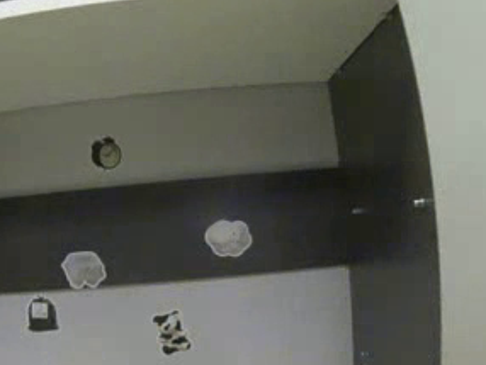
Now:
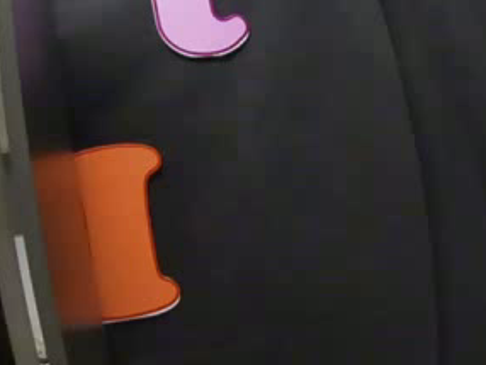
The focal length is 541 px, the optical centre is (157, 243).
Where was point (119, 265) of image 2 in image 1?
hidden
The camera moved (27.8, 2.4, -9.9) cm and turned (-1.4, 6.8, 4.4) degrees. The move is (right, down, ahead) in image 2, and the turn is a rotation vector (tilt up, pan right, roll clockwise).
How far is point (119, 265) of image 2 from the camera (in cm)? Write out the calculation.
Same point in image 1: hidden, so can't triangulate
Depth by eye ≈ 90.9 cm
